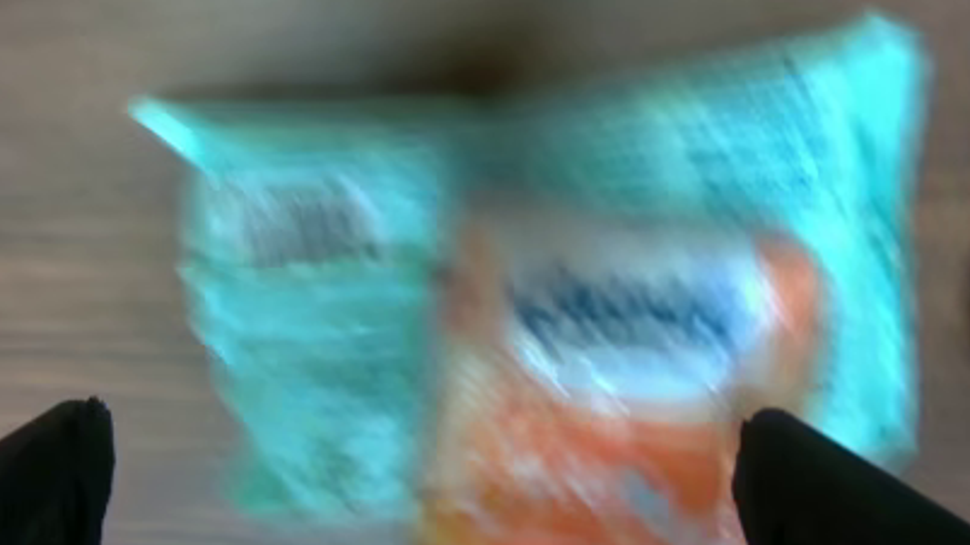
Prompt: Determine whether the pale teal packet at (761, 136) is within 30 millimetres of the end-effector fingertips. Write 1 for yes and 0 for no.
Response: 0

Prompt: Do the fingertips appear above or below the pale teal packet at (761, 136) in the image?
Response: below

